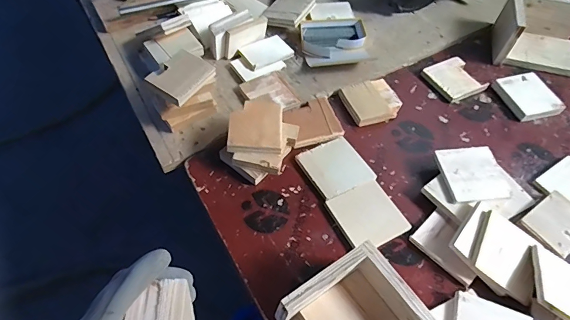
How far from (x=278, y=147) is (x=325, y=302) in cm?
22.1

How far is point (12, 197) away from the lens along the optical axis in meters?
1.135

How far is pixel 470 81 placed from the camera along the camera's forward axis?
0.719 m

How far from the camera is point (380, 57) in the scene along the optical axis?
29.62 inches

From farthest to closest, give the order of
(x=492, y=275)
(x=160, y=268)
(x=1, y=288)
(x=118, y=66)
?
(x=1, y=288) → (x=118, y=66) → (x=492, y=275) → (x=160, y=268)

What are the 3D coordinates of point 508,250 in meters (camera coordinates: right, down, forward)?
(0.292, 0.118, 0.525)

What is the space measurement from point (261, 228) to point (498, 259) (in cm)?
31.2

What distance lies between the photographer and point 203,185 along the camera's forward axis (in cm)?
58.0

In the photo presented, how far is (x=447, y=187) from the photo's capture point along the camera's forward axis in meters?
0.576

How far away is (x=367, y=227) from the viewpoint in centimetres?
55.7

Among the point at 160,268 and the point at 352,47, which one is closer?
the point at 160,268

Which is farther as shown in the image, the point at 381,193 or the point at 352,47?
the point at 352,47

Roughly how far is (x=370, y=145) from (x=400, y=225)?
14.4cm

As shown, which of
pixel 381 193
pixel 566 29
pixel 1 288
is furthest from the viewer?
pixel 1 288

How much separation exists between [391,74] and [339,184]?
0.279 meters

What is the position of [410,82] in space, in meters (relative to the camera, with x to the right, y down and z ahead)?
(0.234, -0.147, 0.730)

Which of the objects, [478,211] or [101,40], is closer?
[478,211]

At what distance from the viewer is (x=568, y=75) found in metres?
0.745

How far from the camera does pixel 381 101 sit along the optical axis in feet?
2.207

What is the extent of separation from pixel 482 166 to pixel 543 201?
9.5cm

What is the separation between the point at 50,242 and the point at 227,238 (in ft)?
2.861

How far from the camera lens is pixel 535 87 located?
71.3cm

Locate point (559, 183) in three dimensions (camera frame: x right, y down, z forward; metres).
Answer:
(0.420, 0.036, 0.618)
